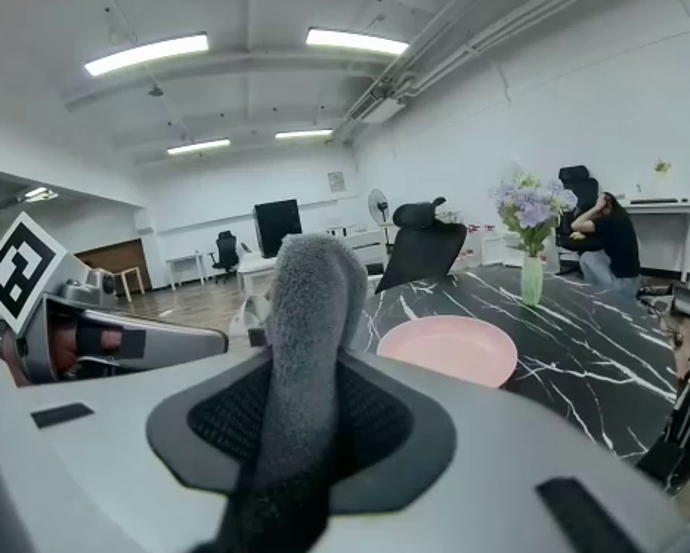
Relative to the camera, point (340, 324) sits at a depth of 10.1 cm.
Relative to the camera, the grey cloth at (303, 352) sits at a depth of 8.8 cm.
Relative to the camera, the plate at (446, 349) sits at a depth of 44.9 cm.
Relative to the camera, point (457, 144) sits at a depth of 298.3 cm.
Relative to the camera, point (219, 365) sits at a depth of 7.2 cm.
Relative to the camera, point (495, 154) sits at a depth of 250.7 cm.
